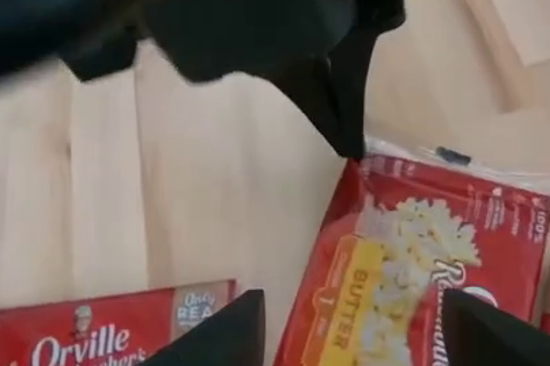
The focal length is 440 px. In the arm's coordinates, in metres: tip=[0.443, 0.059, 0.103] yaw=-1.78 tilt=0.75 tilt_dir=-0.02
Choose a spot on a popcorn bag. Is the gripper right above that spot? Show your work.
Popcorn bag: pixel (436, 226)
Spot straight below the gripper: (379, 351)
Offset right in the image ≈ 0.030 m
Offset up in the image ≈ 0.059 m
Image right, in the arm's axes = (cos(yaw), sin(yaw)) = (cos(-1.78), sin(-1.78)) = (-0.208, -0.978)
Image up, in the arm's axes = (-sin(yaw), cos(yaw)) = (0.978, -0.208)
Move = offset right × image right + offset up × image up = 0.030 × (-0.208, -0.978) + 0.059 × (0.978, -0.208) = (0.051, -0.042) m
New position = tip + move = (0.443, 0.059) + (0.051, -0.042) = (0.494, 0.017) m
Length of the move = √(0.051² + (-0.042)²) = 0.066 m
Lined up (within 0.02 m)? 0.066 ≥ 0.02, so no
